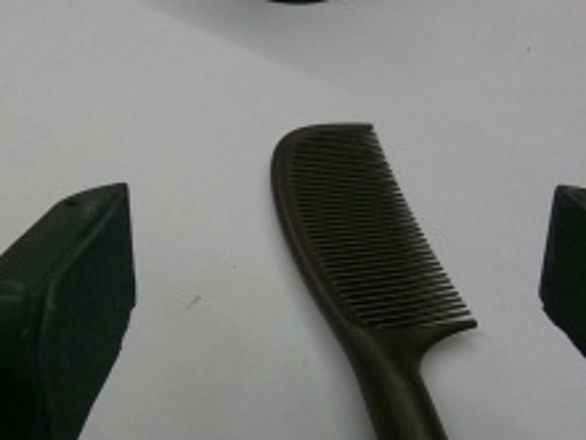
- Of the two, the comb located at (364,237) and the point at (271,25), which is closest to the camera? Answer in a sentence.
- The comb located at (364,237) and the point at (271,25) differ in depth, and the closer of them is the comb located at (364,237).
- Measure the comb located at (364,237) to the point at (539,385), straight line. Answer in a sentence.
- The 3D distance between the comb located at (364,237) and the point at (539,385) comes to 7.2cm.
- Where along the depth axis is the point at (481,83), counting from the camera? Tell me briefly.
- The camera is separated from the point at (481,83) by 27.7cm.
